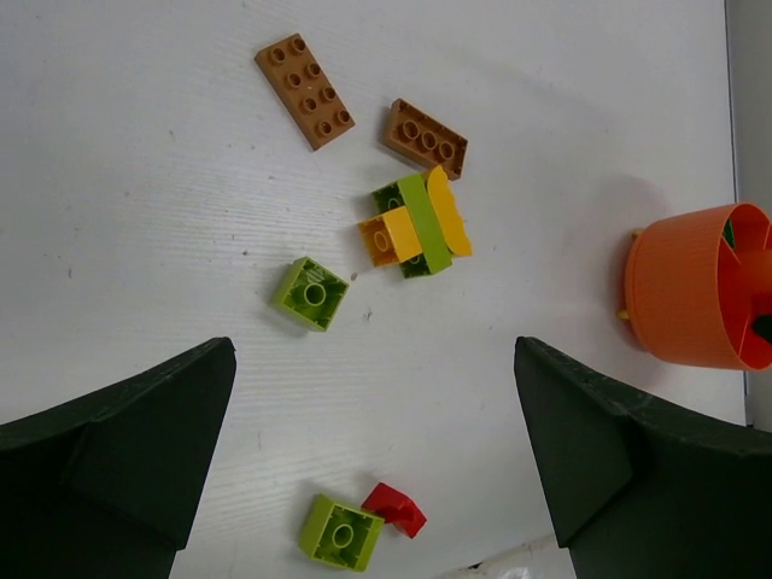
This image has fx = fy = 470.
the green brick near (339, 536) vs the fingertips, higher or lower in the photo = lower
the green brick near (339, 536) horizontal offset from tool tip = left 23 millimeters
